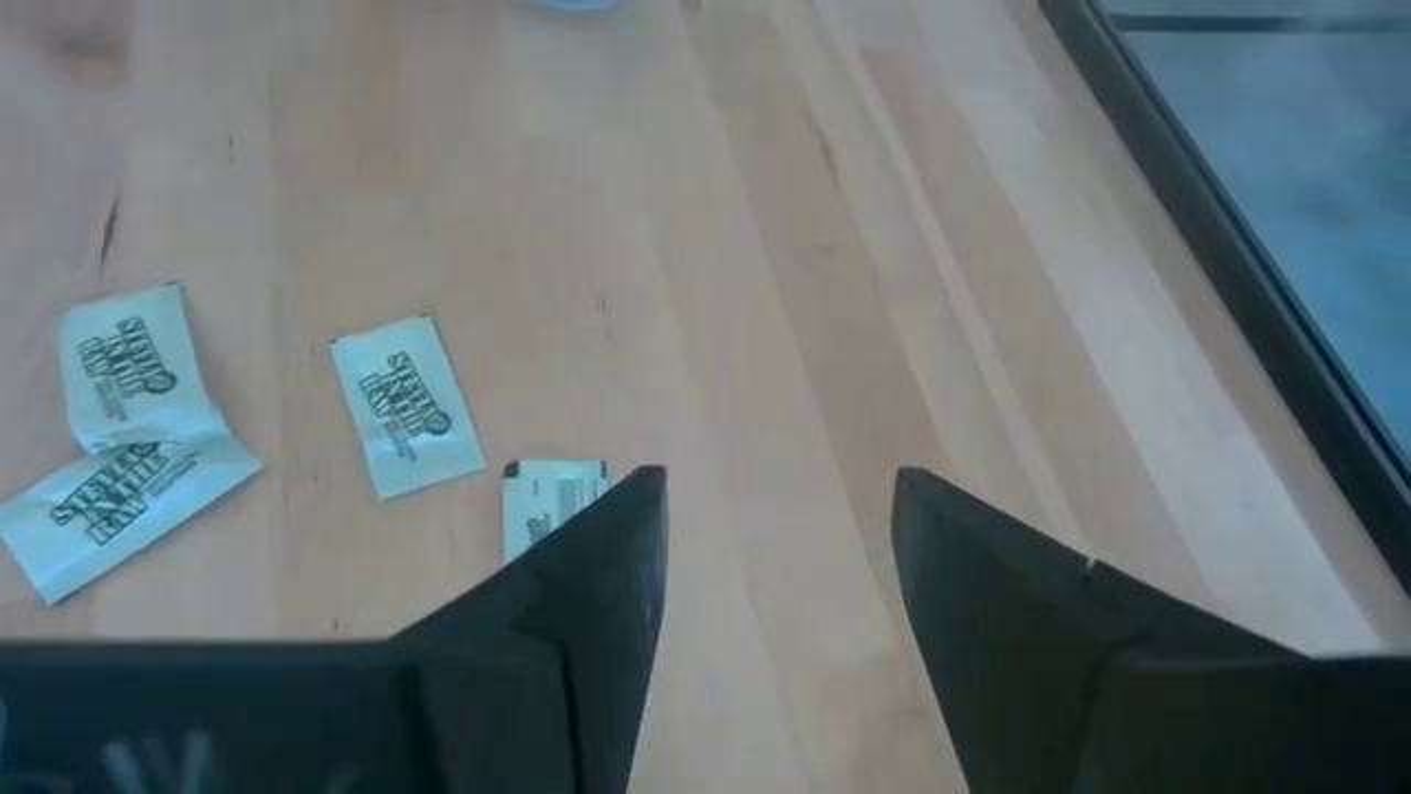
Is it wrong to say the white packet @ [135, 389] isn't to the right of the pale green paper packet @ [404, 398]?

No

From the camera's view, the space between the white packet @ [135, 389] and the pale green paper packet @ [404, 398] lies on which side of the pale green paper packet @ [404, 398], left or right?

Left

